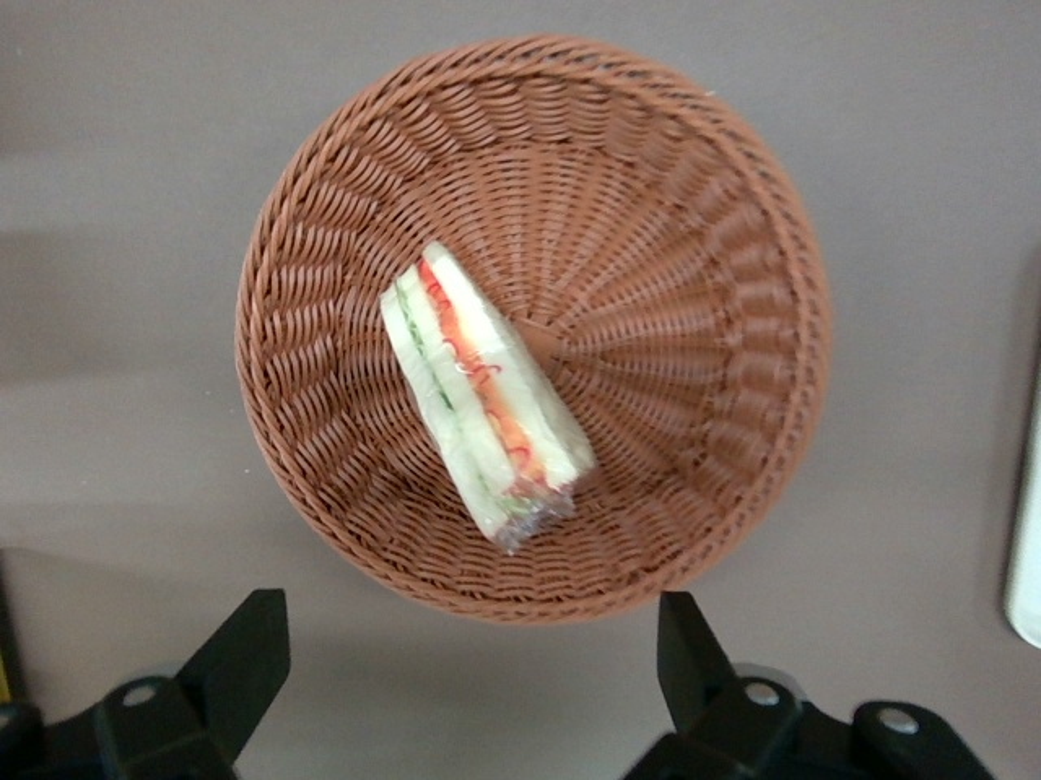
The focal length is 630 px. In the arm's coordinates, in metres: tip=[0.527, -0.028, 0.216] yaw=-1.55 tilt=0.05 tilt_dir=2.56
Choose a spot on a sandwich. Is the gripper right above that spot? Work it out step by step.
Sandwich: pixel (483, 395)
Spot straight below the gripper: (499, 482)
Gap right in the image: about -0.007 m
Gap up in the image: about 0.030 m
Image right, in the arm's axes = (cos(yaw), sin(yaw)) = (cos(-1.55), sin(-1.55)) = (0.021, -1.000)
Image up, in the arm's axes = (-sin(yaw), cos(yaw)) = (1.000, 0.021)
Move = gap right * image right + gap up * image up = -0.007 * (0.021, -1.000) + 0.030 * (1.000, 0.021) = (0.030, 0.008) m
Goal = tip + move = (0.527, -0.028) + (0.030, 0.008) = (0.557, -0.020) m
Distance to move = sqrt(0.030^2 + 0.008^2) = 0.031 m
Lined up (within 0.02 m)? 0.031 >= 0.02, so no
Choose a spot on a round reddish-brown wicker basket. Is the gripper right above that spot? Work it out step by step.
Round reddish-brown wicker basket: pixel (716, 246)
Spot straight below the gripper: (499, 482)
Gap right in the image: about 0.110 m
Gap up in the image: about 0.094 m
Image right, in the arm's axes = (cos(yaw), sin(yaw)) = (cos(-1.55), sin(-1.55)) = (0.021, -1.000)
Image up, in the arm's axes = (-sin(yaw), cos(yaw)) = (1.000, 0.021)
Move = gap right * image right + gap up * image up = 0.110 * (0.021, -1.000) + 0.094 * (1.000, 0.021) = (0.096, -0.108) m
Goal = tip + move = (0.527, -0.028) + (0.096, -0.108) = (0.623, -0.136) m
Distance to move = sqrt(0.096^2 + (-0.108)^2) = 0.144 m
Lined up (within 0.02 m)? 0.144 >= 0.02, so no
